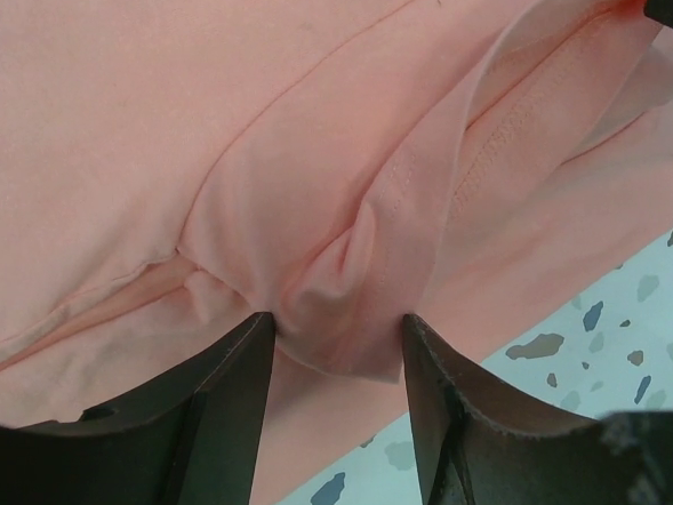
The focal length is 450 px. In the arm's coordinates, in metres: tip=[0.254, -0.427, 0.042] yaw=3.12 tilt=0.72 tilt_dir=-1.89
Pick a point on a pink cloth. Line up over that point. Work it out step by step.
Pink cloth: at (337, 151)
Spot straight below the gripper: (333, 317)
Offset right in the picture ~ 0.005 m
Offset up in the picture ~ 0.056 m
Picture right, in the arm's axes = (cos(yaw), sin(yaw)) = (cos(3.12), sin(3.12)) = (-1.000, 0.022)
Picture up, in the arm's axes = (-sin(yaw), cos(yaw)) = (-0.022, -1.000)
Move = offset right * picture right + offset up * picture up = 0.005 * (-1.000, 0.022) + 0.056 * (-0.022, -1.000) = (-0.006, -0.056) m
Goal = tip + move = (0.254, -0.427) + (-0.006, -0.056) = (0.248, -0.483) m
Length of the move = sqrt((-0.006)**2 + (-0.056)**2) = 0.056 m
Already lined up (within 0.02 m)? 0.056 >= 0.02, so no
